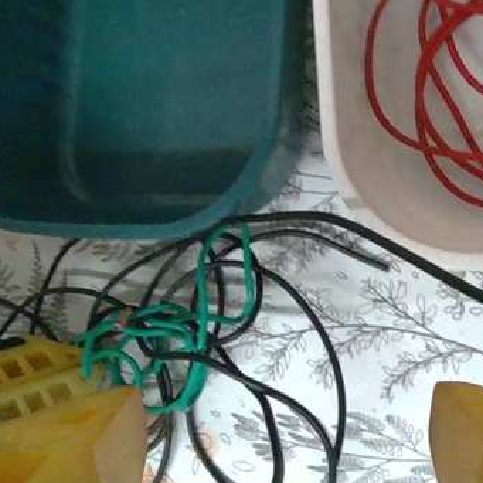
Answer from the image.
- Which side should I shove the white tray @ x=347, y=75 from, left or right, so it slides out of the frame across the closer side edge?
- left
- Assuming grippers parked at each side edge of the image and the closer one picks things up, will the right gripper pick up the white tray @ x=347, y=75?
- yes
